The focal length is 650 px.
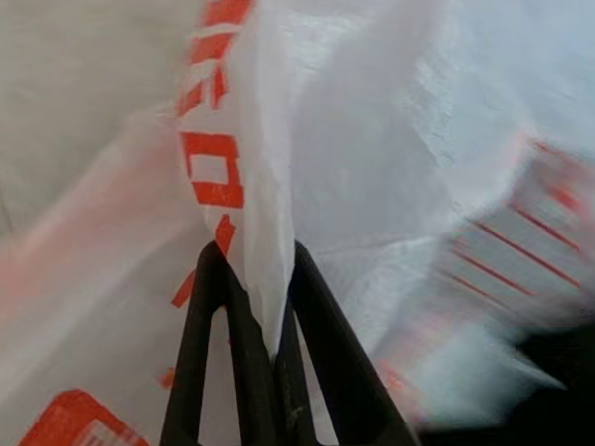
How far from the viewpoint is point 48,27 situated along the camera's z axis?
391 millimetres

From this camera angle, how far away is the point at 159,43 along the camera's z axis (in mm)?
414

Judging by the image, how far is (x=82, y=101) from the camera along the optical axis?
1.301 feet

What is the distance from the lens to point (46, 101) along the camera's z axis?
1.275 ft
